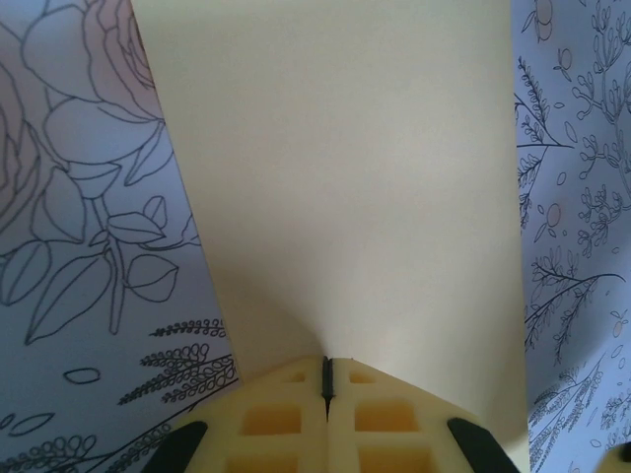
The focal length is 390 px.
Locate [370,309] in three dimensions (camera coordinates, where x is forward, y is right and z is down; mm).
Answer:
(101, 13, 19)

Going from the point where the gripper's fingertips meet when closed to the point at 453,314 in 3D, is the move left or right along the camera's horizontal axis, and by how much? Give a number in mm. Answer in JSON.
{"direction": "right", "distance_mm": 40}

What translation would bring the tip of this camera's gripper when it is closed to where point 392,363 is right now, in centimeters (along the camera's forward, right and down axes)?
(1.4, 1.9, 0.1)

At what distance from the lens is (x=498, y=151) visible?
0.395 feet

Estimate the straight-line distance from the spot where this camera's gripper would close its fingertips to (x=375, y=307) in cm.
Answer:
2.2

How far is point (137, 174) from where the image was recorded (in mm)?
68

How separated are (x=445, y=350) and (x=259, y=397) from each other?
0.070 m

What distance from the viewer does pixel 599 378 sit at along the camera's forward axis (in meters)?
0.183

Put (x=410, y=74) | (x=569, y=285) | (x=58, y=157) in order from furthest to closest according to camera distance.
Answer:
(x=569, y=285) → (x=410, y=74) → (x=58, y=157)

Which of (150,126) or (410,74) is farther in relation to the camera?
(410,74)

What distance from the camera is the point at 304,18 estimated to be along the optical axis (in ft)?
0.266

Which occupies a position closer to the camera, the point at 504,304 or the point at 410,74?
the point at 410,74

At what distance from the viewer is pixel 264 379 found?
0.079 m

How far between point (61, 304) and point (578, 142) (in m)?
0.170

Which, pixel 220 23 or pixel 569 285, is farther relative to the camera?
pixel 569 285

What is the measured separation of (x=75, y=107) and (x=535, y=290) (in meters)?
0.151

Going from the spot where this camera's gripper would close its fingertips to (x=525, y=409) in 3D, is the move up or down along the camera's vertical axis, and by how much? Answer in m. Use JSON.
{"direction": "down", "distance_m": 0.034}

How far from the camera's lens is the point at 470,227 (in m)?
0.118

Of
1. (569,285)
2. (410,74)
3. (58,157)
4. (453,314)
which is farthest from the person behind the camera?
(569,285)

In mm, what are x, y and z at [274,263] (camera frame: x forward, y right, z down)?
(85, -10, 6)

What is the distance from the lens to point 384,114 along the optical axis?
0.095 meters

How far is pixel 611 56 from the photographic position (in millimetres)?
150

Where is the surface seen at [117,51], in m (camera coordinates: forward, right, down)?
(0.064, -0.034, -0.031)

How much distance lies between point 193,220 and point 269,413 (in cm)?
3.9

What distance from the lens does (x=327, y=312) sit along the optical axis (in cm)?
9.4

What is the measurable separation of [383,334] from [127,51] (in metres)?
0.086

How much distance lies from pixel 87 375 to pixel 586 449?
0.221 meters
